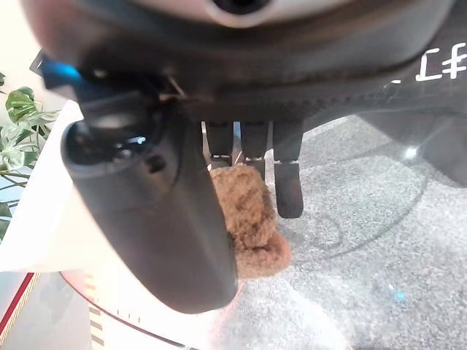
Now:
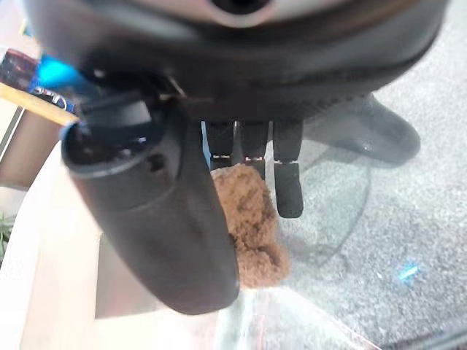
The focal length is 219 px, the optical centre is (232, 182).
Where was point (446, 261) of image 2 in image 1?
[466, 298]
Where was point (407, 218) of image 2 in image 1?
[446, 244]
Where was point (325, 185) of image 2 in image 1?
[369, 182]
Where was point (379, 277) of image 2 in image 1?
[390, 288]
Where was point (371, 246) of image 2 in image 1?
[394, 257]
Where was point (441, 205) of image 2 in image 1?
out of view
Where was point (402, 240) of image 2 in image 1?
[430, 264]
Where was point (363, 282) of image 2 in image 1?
[371, 287]
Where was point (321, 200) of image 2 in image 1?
[358, 196]
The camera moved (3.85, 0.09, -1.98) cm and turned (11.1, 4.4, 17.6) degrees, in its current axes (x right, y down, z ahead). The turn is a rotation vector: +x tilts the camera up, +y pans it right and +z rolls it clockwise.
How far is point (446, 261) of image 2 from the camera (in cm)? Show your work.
Same point in image 1: (466, 298)
Lens distortion: too large to triangulate
Estimated depth ≈ 32.6 cm
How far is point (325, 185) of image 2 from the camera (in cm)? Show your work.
Same point in image 1: (369, 182)
Lens distortion: small
Corrected for the turn = (369, 182) rotated by (-11.1, -4.4, -17.6) degrees = (347, 186)
Disparity in x = 347 - 325 = 22 px
Pixels from centre = 347 - 232 = 115 px
Depth = (focal length * move right - pixels from centre * move ahead) / disparity = (219 * 3.85 - 115 * (-1.98)) / 22 = (843.15 - (-227.7)) / 22 = 1070.85 / 22 = 48.7 cm
